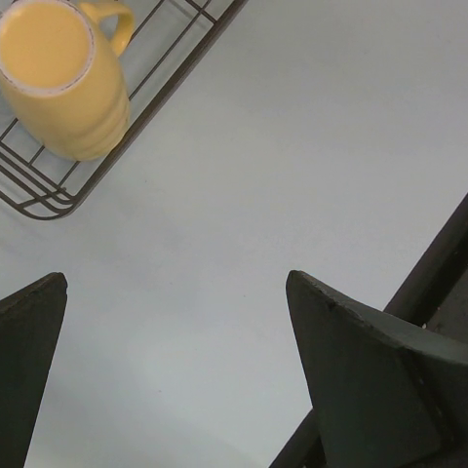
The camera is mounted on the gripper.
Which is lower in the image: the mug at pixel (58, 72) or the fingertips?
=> The fingertips.
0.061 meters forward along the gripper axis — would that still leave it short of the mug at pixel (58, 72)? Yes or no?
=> Yes.
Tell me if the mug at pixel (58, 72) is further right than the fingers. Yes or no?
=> No.
